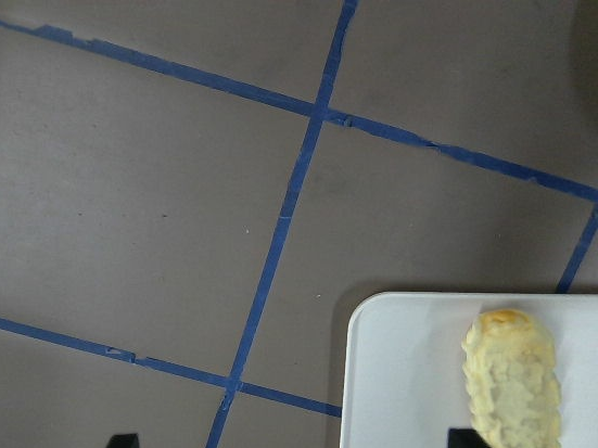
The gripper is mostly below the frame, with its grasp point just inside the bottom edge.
### am i left of the plate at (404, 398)
Yes or no?
yes

### What about the bread, within 0.1 m of the jaw tips? Yes or no?
no

### How far does the hand have to reach forward to get level with the plate? In m, please. No need to be exact.
Counting only the direction the gripper points, the plate is ahead of the jaw tips by 0.27 m.

